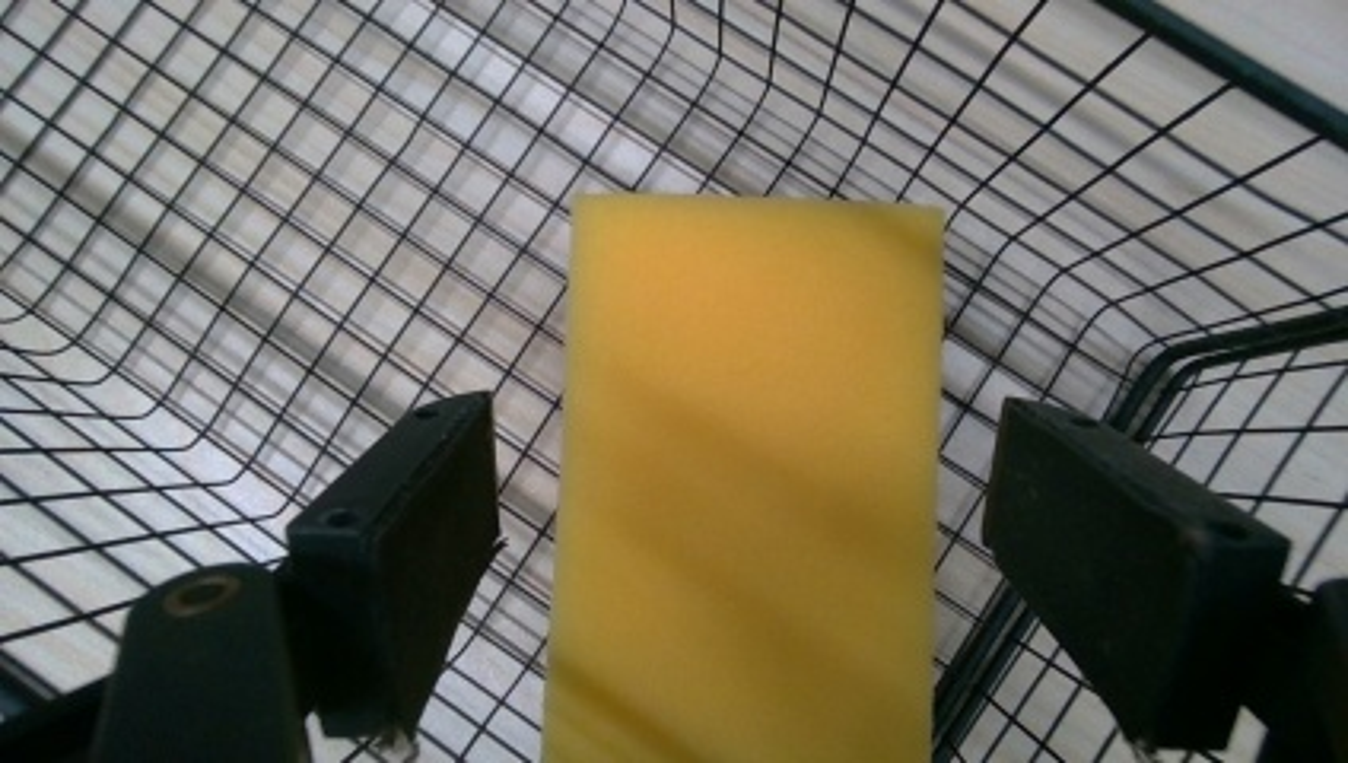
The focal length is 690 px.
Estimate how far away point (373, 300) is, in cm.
16.2
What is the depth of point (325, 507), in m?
0.065
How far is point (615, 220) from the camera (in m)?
0.127
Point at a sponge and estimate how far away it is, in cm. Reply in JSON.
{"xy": [742, 643], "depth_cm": 11.8}
